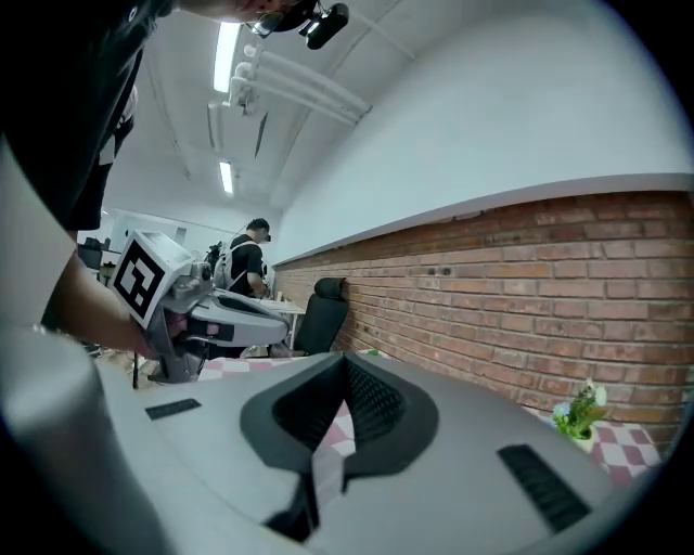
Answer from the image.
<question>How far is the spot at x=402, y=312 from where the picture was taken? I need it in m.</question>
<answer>0.794</answer>
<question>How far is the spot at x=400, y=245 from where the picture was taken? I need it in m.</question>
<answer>0.878</answer>
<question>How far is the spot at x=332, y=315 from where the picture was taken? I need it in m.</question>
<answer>1.103</answer>
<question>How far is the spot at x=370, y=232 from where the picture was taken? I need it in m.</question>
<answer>0.951</answer>
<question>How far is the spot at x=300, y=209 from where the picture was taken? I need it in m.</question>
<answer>2.411</answer>
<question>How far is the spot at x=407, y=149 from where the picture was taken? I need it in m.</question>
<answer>0.745</answer>
